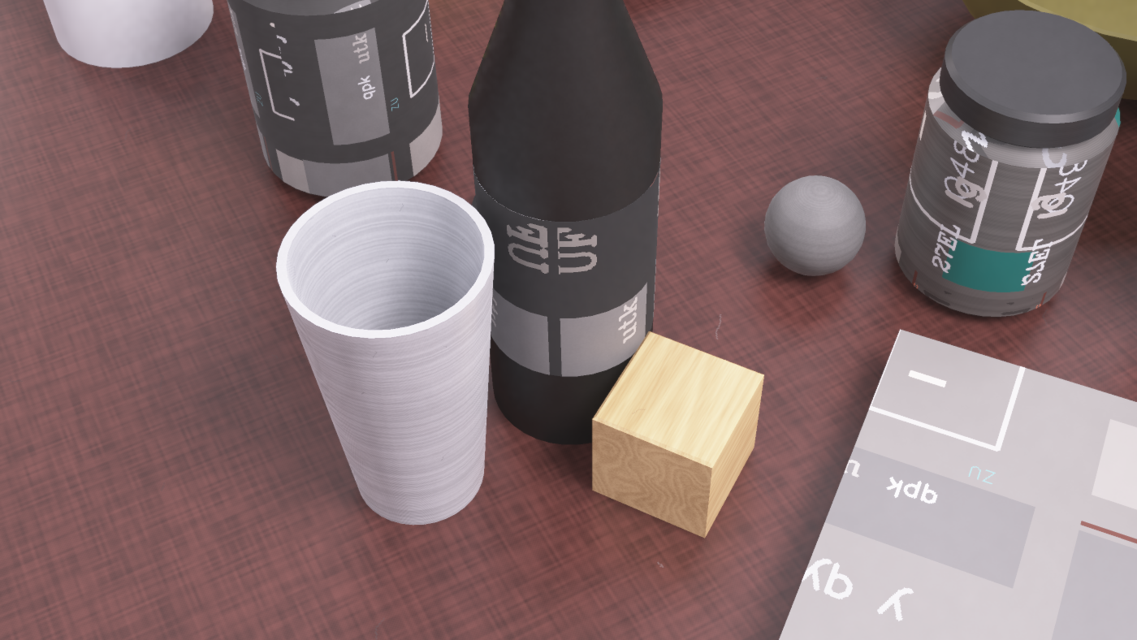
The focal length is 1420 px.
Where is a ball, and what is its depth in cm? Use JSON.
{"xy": [814, 226], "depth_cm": 54.5}
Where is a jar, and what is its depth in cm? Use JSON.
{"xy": [1008, 161], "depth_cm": 49.3}
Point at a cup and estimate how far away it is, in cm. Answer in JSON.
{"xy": [403, 375], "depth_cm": 42.4}
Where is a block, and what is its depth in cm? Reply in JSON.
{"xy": [676, 433], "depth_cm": 46.9}
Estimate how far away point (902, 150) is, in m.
0.623
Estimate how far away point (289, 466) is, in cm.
51.6
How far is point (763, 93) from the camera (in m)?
0.650
